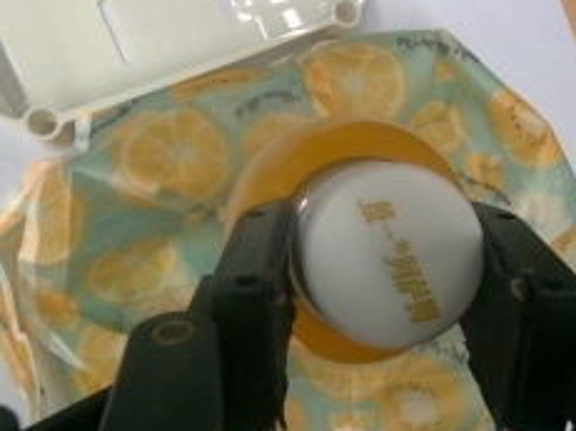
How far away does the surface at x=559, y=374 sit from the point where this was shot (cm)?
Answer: 7.6
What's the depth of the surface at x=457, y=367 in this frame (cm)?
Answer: 24.5
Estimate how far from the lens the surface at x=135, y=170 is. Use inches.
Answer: 8.7
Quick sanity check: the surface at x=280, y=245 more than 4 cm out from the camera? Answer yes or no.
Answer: yes
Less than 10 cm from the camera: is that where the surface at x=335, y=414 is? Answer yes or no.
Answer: no
